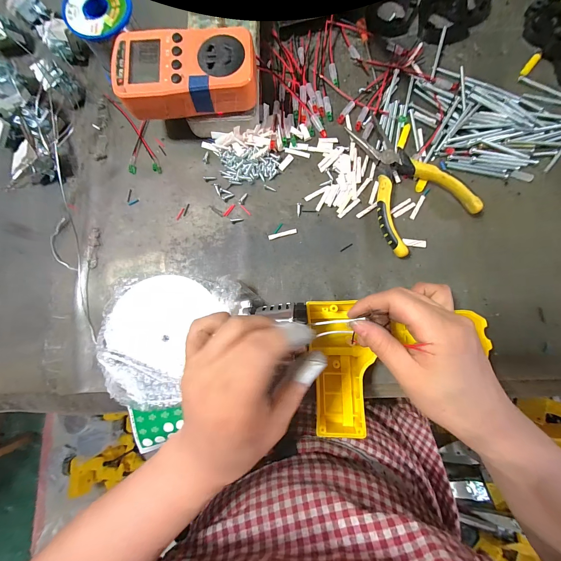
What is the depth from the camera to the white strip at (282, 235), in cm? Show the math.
Opposite edges: (268, 238), (297, 230)
True size across the view ≈ 3.2 cm
Size in the image = √((297 − 268)² + (238 − 230)²) = 30 px
Focal length ≈ 260 px
Depth = focal length × true size / size in the image = 260 × 3.2 / 30 = 27.7 cm
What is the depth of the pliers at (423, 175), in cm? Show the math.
Opposite edges: (347, 124), (481, 212)
True size across the view ≈ 16.6 cm
Size in the image = √((481 − 347)² + (212 − 124)²) = 160 px
Depth = focal length × true size / size in the image = 260 × 16.6 / 160 = 27.0 cm
